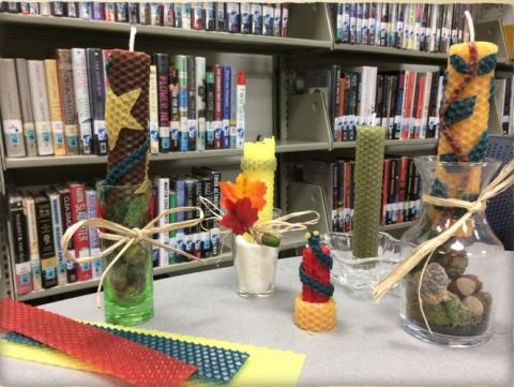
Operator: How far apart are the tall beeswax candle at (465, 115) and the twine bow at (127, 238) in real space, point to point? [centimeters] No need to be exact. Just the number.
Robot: 35
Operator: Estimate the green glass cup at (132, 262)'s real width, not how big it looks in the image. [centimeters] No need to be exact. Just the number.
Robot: 5
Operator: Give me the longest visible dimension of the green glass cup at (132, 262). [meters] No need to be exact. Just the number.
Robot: 0.14
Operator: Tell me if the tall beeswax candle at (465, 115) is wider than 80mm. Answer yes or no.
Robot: no
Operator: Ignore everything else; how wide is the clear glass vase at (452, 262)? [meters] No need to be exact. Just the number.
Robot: 0.09
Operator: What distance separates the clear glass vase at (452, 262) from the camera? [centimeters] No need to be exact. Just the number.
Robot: 64
